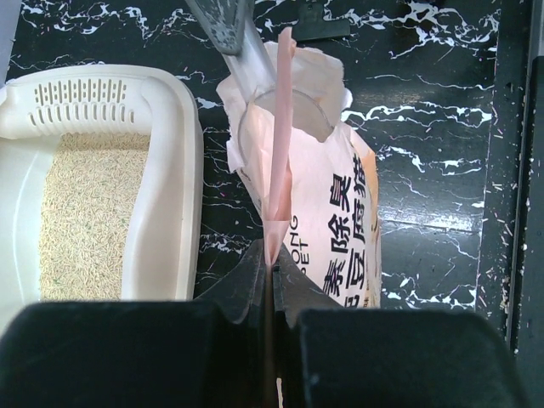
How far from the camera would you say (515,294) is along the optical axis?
36.7 cm

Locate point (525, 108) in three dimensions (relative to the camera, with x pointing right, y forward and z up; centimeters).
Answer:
(29.9, 38.8, 11.7)

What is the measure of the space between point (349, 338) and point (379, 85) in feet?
1.431

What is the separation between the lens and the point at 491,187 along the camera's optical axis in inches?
15.15

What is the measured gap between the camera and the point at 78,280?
42.8 centimetres

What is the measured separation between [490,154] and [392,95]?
0.134 metres

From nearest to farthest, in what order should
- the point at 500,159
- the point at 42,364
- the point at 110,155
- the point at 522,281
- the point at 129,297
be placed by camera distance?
the point at 42,364 < the point at 129,297 < the point at 522,281 < the point at 500,159 < the point at 110,155

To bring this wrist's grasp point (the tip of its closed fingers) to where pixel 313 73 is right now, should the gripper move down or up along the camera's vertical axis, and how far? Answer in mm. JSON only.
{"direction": "up", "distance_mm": 97}

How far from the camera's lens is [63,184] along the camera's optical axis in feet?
1.512

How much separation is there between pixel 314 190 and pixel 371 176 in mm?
73

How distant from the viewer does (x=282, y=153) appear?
4.77 inches

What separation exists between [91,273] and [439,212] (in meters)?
0.435

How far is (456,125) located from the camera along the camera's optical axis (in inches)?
15.52

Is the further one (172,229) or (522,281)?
(522,281)

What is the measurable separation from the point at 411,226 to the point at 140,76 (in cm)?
35.4

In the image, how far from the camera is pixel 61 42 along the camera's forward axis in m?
0.509

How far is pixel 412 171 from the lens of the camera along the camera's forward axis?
0.397 m

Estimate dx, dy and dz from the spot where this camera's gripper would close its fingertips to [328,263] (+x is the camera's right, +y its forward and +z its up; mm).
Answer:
(33, 38, -12)

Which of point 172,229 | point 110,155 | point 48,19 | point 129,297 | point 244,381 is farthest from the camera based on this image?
point 48,19

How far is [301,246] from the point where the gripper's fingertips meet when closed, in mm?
23

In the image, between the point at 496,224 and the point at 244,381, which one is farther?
the point at 496,224

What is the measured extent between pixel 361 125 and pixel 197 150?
0.669 feet

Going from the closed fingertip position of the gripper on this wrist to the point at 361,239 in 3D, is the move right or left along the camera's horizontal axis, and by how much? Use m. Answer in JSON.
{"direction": "right", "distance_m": 0.060}

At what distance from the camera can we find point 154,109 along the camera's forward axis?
34.5 cm

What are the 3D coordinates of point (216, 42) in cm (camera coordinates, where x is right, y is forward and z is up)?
(-3.1, 17.9, 9.0)

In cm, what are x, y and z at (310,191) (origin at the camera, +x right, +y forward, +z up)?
(1.9, 17.1, 0.8)
